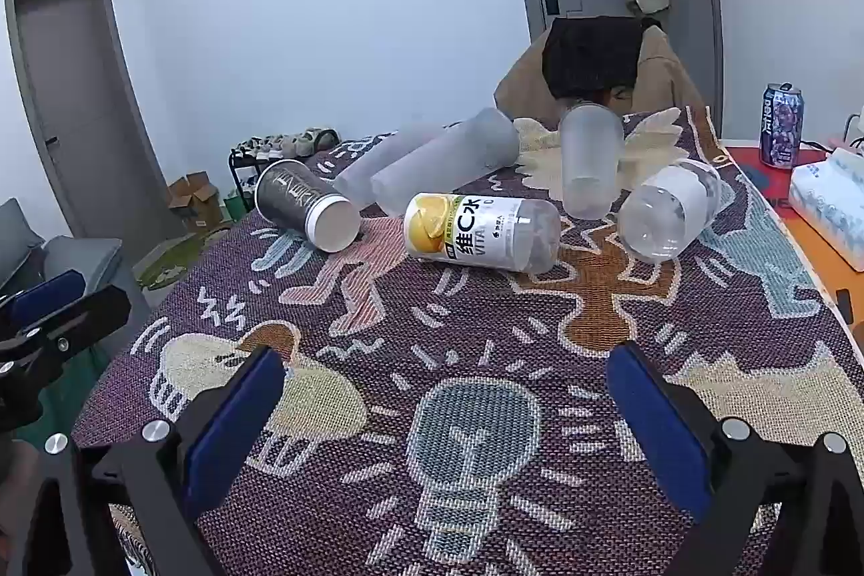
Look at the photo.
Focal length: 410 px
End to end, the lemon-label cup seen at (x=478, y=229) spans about 13.6 cm.
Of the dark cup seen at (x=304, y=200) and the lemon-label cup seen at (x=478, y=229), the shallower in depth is the lemon-label cup.
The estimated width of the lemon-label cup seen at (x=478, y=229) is 6.0 cm.
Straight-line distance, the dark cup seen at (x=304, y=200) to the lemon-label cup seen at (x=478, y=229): 20.0 cm.
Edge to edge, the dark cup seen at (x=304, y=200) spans 6.7 cm.
